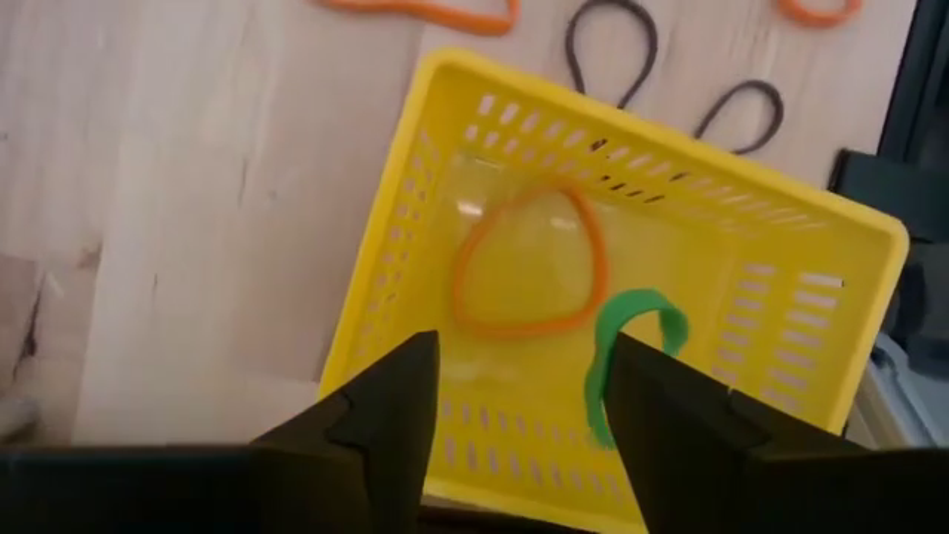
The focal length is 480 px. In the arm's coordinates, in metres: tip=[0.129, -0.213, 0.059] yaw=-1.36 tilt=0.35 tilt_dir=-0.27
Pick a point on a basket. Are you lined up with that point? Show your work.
Basket: pixel (768, 257)
Going straight down, the gripper lands at: (474, 313)
Offset right in the picture ≈ 0.110 m
Offset up in the picture ≈ 0.021 m
Picture right, in the arm's axes = (cos(yaw), sin(yaw)) = (cos(-1.36), sin(-1.36)) = (0.209, -0.978)
Picture up, in the arm's axes = (-sin(yaw), cos(yaw)) = (0.978, 0.209)
Move = offset right × picture right + offset up × picture up = 0.110 × (0.209, -0.978) + 0.021 × (0.978, 0.209) = (0.044, -0.103) m
New position = tip + move = (0.129, -0.213) + (0.044, -0.103) = (0.173, -0.316) m
Distance to move = √(0.044² + (-0.103)²) = 0.112 m
Lined up (within 0.02 m)? 0.112 ≥ 0.02, so no
